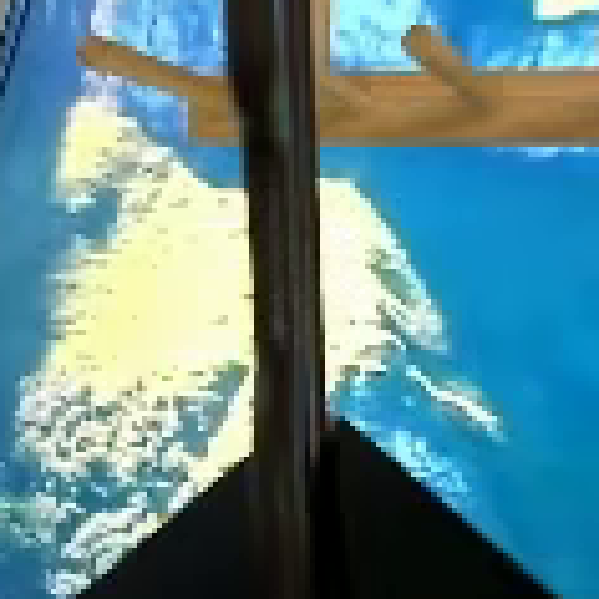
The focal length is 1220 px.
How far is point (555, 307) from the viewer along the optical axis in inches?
13.17

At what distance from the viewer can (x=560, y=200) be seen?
335 millimetres

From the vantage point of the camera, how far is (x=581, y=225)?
1.094 feet

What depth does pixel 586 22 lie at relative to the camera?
335mm

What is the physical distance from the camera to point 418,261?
1.136 ft

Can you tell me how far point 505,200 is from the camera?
1.115 feet

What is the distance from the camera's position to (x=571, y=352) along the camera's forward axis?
0.333 meters
